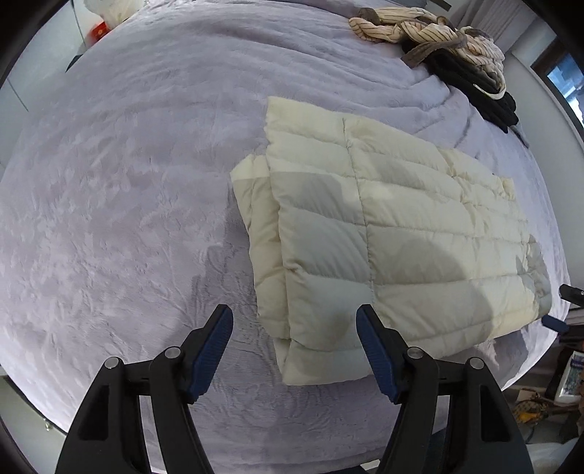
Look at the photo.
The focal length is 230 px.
1. Depth estimate for point (166,155), please.
A: 157.8 centimetres
B: 82.0 centimetres
C: 22.1 centimetres
D: 42.6 centimetres
C: 22.1 centimetres
2. Which is nearer in depth, point (196,377) or point (338,265)?
A: point (338,265)
B: point (196,377)
B: point (196,377)
3. Out of point (161,307) and point (398,81), which is closer in?
A: point (398,81)
B: point (161,307)
B: point (161,307)
4. depth check: point (349,428) vs point (207,172), which is farther
A: point (349,428)
B: point (207,172)
B: point (207,172)
5. Tell me how far it is between point (196,377) and point (349,428).
A: 27.3 centimetres
B: 17.2 centimetres
B: 17.2 centimetres
6. Give the 3D distance separating point (207,172) and point (338,265).
A: 17.3 centimetres
B: 32.7 centimetres
A: 17.3 centimetres
